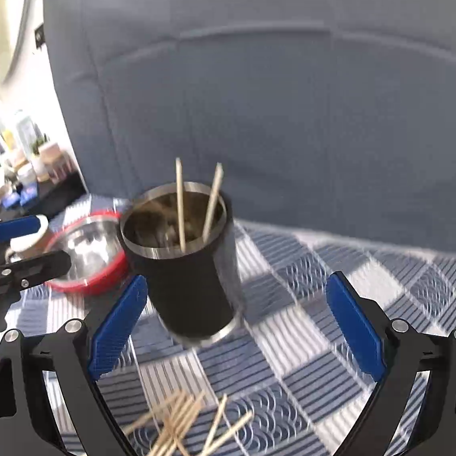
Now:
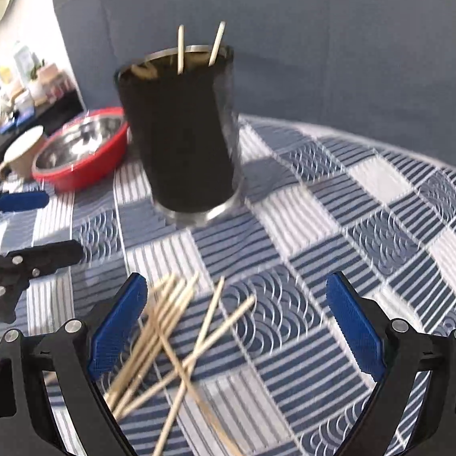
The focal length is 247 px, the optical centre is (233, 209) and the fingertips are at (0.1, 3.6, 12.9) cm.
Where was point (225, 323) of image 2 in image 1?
[228, 430]
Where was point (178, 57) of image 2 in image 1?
[178, 196]
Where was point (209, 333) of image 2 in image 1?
[216, 437]
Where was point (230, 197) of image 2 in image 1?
[231, 320]
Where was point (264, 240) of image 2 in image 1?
[261, 362]
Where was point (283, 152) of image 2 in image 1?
[280, 267]
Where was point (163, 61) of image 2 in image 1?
[163, 198]
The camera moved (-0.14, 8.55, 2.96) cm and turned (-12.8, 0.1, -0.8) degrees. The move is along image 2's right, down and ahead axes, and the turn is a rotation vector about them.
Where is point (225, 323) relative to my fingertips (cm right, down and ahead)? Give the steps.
In image 1: (228, 430)
Lens distortion: too large to triangulate
Estimated depth: about 18.7 cm
Right of the camera: about -0.7 cm
Down from the camera: about 9.3 cm
From the fingertips = (right, down, depth) - fingertips = (-0.7, 9.3, 18.7) - (0.1, 3.6, 12.9) = (-0.8, 5.7, 5.8) cm
Would closing now pinch that exact spot? no
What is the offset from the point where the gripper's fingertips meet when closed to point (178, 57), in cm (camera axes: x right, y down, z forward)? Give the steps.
In image 1: (178, 196)
Lens distortion: too large to triangulate
Estimated depth: about 21.1 cm
Right of the camera: about -5.5 cm
Down from the camera: about -15.4 cm
From the fingertips = (right, down, depth) - fingertips = (-5.5, -15.4, 21.1) - (0.1, 3.6, 12.9) = (-5.6, -19.0, 8.2) cm
Would closing now pinch that exact spot? no
